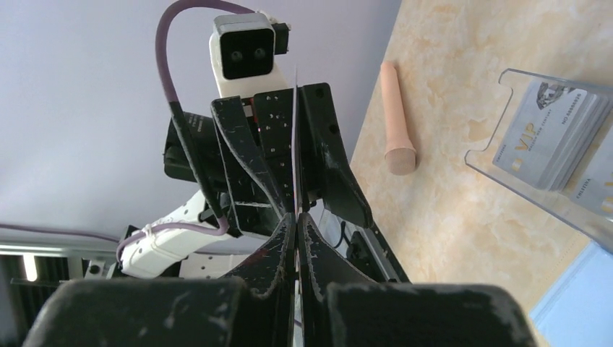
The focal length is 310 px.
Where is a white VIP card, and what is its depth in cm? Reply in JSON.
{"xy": [552, 104], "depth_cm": 26.8}
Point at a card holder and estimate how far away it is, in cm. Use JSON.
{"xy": [554, 169], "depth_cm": 26.6}
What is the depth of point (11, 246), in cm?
75.9
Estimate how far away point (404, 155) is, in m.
0.485
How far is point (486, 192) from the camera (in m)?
0.361
